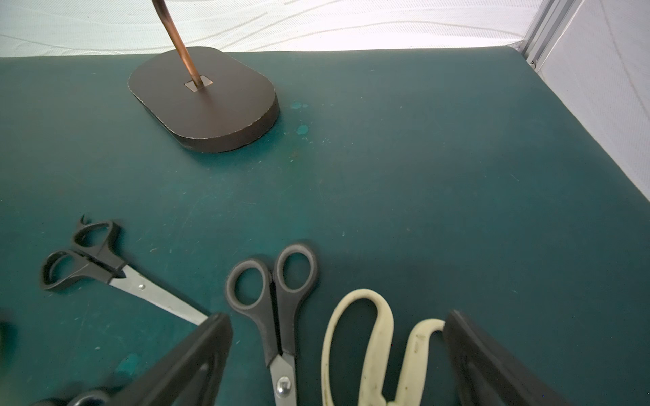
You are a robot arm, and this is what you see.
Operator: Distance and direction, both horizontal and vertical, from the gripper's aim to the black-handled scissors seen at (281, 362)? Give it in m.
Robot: 0.027 to the left; 0.051 down
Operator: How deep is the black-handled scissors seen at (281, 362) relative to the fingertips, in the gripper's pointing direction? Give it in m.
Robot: 0.017
